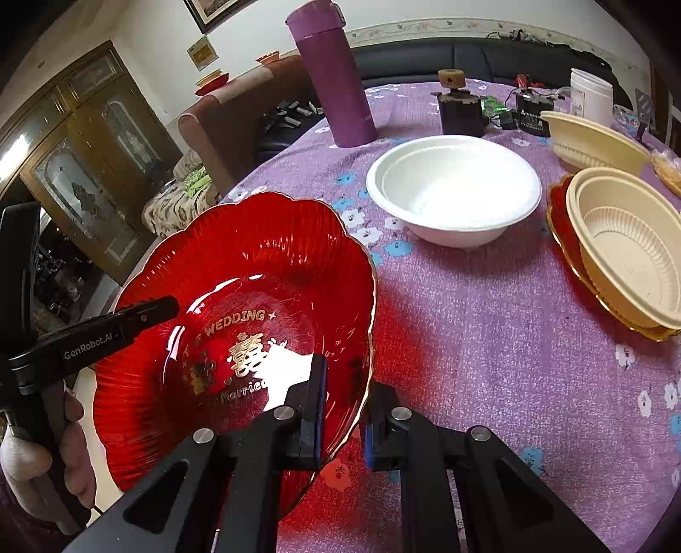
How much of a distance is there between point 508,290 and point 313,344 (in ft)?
0.430

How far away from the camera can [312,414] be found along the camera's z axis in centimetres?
7.9

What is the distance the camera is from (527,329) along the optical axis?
0.417 feet

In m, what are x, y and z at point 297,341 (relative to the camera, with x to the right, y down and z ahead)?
(-0.024, 0.029, 0.159)

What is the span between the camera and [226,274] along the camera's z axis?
195mm

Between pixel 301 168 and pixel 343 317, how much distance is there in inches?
9.60

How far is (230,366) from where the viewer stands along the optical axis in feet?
0.530

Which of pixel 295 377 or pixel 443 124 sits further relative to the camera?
pixel 443 124

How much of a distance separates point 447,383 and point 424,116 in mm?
389

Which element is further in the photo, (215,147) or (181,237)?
(215,147)

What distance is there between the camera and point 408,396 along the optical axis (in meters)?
0.133

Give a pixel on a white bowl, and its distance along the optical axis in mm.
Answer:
(451,192), 208 mm

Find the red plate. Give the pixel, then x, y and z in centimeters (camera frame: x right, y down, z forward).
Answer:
(256, 272), at (-6.1, -1.6, 19.2)

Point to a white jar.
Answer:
[592,98]

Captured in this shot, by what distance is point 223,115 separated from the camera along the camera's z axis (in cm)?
93.5

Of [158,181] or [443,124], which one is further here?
[158,181]

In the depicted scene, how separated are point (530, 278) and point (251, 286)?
8.00 inches

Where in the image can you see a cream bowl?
[630, 251]

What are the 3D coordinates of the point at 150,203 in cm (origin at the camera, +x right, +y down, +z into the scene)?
(-180.4, -87.4, 195.2)

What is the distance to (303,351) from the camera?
153 mm

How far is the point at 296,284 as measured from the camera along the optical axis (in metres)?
0.177
